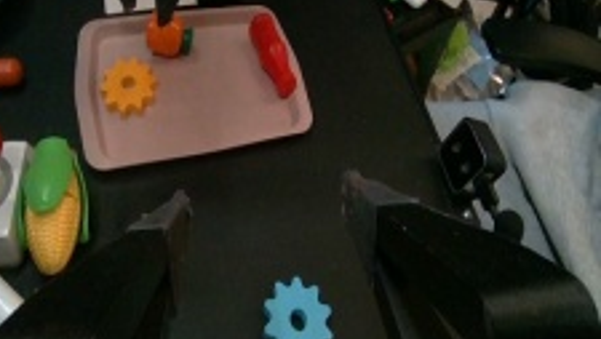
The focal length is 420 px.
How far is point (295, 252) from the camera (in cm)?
36.1
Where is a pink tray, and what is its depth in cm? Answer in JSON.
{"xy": [217, 97], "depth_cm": 43.6}
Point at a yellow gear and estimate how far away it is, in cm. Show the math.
Location: (126, 86)
Opposite edges: (109, 69), (145, 105)
Apparent span = √((145 - 109)² + (105 - 69)²) = 51 px
Actual span ≈ 5.0 cm
Depth = focal length · actual span / apparent span = 420 · 5.0 / 51 = 41.2 cm
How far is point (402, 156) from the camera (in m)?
0.437
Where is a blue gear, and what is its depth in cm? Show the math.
Location: (297, 329)
Opposite edges: (264, 327), (323, 321)
Apparent span = √((323 - 264)² + (327 - 321)²) = 59 px
Actual span ≈ 4.5 cm
Depth = focal length · actual span / apparent span = 420 · 4.5 / 59 = 32.0 cm
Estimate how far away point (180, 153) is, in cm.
38.8
